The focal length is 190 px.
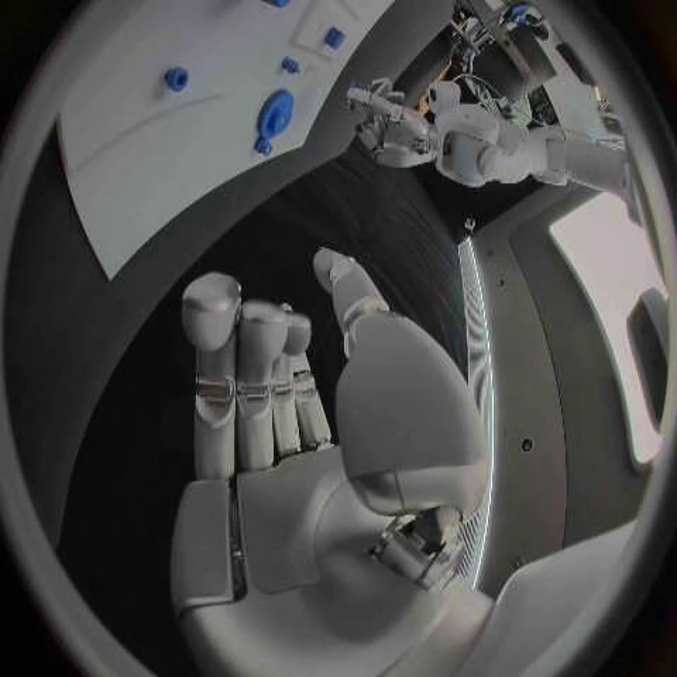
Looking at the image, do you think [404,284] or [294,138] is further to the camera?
[404,284]

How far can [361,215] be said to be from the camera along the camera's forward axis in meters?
1.145

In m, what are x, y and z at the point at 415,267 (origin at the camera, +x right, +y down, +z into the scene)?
(0.651, -0.449, 1.384)

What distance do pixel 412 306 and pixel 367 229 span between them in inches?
19.78

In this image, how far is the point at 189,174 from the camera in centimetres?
13.7

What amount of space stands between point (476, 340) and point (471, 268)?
3.579 ft

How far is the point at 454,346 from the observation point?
1469 millimetres

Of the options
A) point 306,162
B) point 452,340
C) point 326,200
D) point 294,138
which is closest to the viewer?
point 294,138

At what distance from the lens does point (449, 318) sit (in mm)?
1539

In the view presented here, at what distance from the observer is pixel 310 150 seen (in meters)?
0.388

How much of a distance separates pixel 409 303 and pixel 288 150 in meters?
1.078

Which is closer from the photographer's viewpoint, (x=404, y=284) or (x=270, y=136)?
(x=270, y=136)

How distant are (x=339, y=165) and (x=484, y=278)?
205.4cm

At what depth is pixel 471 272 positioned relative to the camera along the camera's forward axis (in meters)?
2.127

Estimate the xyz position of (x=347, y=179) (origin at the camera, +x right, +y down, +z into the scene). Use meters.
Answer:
(0.106, -0.911, 1.189)

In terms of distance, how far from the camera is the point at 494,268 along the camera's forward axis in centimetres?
184.7

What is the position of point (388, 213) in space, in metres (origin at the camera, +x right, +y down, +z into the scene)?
(0.451, -0.808, 1.382)

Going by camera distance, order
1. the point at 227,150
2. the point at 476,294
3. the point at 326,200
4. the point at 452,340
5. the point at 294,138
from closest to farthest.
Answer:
1. the point at 227,150
2. the point at 294,138
3. the point at 326,200
4. the point at 452,340
5. the point at 476,294

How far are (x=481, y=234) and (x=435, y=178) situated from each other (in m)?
1.033

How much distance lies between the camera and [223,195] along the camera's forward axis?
23.2 centimetres

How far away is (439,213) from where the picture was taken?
2482 mm

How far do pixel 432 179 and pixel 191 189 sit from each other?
3.331 m

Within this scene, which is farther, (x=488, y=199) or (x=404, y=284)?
(x=488, y=199)
